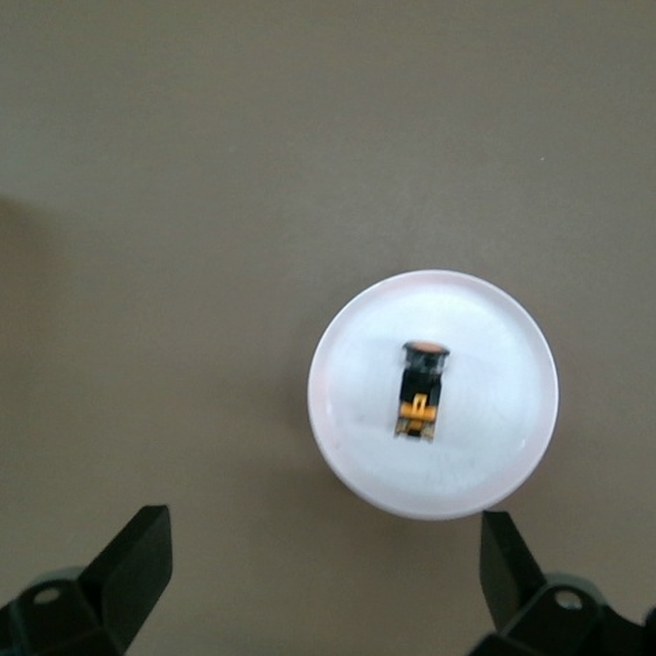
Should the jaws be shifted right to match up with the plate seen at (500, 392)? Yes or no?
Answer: Yes.
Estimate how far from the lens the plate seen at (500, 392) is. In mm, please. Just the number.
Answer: 397
